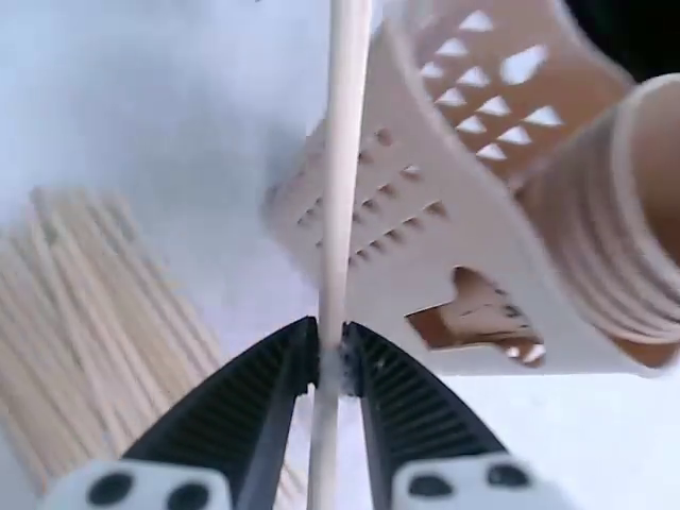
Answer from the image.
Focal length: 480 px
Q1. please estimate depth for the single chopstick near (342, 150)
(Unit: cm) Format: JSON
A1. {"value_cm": 11.5}

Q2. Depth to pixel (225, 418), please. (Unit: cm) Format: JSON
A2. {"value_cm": 9.2}

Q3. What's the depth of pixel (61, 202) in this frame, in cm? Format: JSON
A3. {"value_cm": 24.6}

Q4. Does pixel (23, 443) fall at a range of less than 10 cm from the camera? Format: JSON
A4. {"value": false}

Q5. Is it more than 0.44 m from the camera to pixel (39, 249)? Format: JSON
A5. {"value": false}

